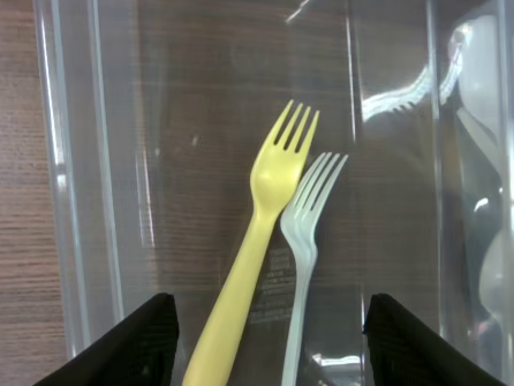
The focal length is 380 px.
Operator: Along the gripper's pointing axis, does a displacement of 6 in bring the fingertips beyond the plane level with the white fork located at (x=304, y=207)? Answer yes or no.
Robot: Yes
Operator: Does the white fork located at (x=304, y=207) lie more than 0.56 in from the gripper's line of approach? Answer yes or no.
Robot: Yes
